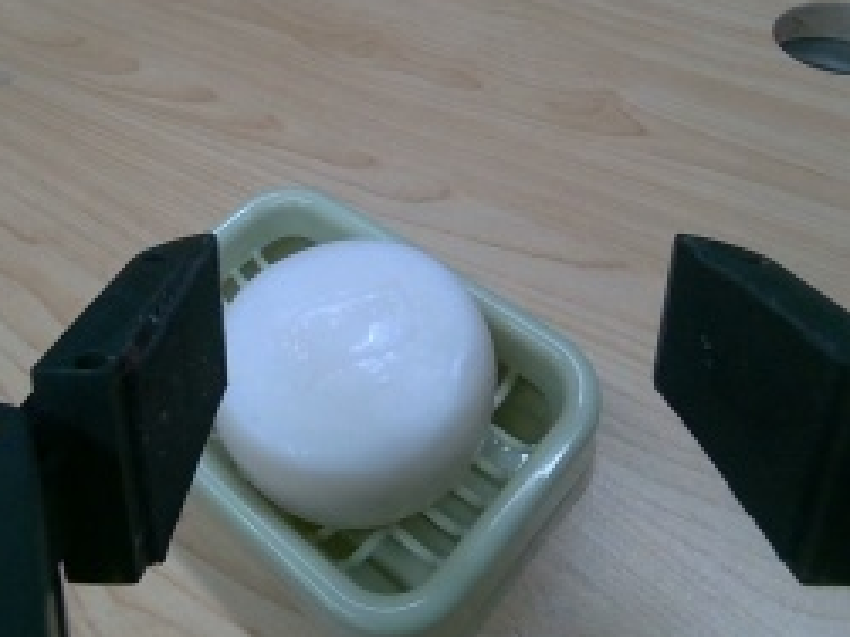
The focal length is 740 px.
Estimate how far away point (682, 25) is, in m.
0.310
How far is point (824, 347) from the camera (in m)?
0.072
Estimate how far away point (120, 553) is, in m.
0.072
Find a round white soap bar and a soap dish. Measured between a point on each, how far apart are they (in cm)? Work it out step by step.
Round white soap bar: pixel (353, 411), depth ~ 15.4 cm
Soap dish: pixel (394, 584), depth ~ 15.8 cm
Gap across the image ~ 3.9 cm
Depth gap = 15.8 - 15.4 = 0.4 cm
Total distance = sqrt(gap across the image**2 + depth gap**2) = sqrt(3.9**2 + 0.4**2) = 3.9 cm
